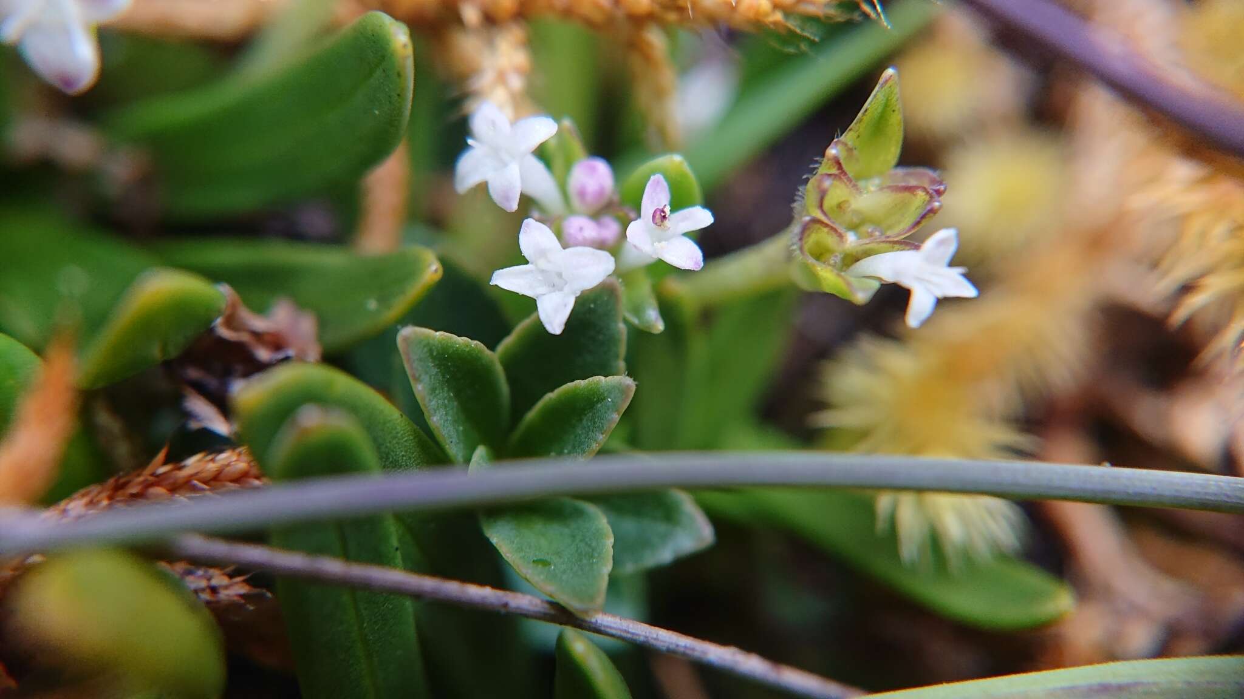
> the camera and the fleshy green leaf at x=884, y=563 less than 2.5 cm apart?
No.
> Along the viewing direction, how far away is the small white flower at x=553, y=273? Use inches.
1.4
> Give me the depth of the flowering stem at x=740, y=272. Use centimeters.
4.4
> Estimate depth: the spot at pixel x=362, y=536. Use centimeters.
3.2
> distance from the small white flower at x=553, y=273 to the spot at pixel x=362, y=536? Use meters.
0.011
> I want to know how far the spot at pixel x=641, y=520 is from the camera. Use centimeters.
3.8
